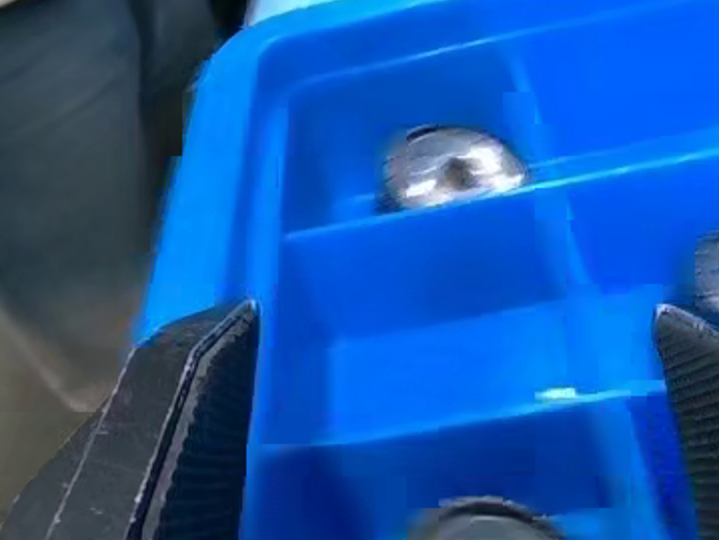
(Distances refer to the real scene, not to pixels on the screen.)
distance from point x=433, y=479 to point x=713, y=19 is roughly 12 cm
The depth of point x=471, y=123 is 19 cm.
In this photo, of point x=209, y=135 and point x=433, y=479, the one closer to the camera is point x=433, y=479.
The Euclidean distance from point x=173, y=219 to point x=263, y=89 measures 5 cm.
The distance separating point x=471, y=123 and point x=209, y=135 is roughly 6 cm.
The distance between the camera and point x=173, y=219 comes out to 15 cm.
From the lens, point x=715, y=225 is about 15 cm away.
